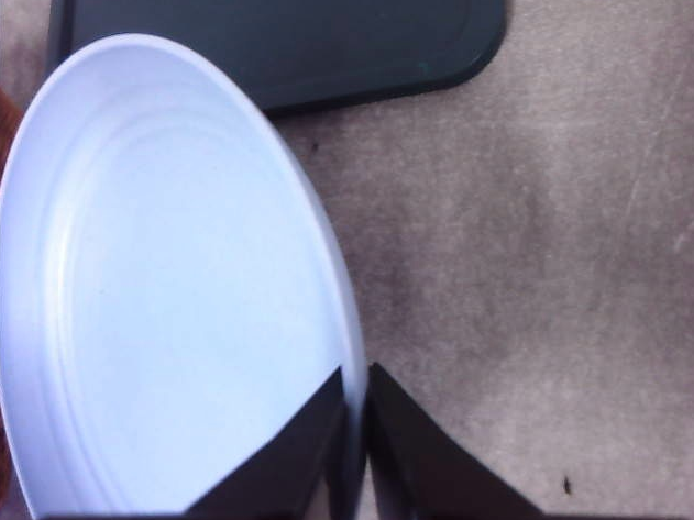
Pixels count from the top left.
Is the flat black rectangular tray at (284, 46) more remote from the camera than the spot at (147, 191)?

yep

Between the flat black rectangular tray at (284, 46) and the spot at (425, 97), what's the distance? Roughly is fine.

75 mm

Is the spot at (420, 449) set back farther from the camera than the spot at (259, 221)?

nope

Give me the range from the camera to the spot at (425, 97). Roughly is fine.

204 mm

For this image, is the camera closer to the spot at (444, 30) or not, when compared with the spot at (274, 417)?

nope

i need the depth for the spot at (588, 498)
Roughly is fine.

162 mm

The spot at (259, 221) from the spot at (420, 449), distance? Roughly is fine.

82 mm

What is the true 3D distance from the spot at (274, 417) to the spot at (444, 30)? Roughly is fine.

159 mm

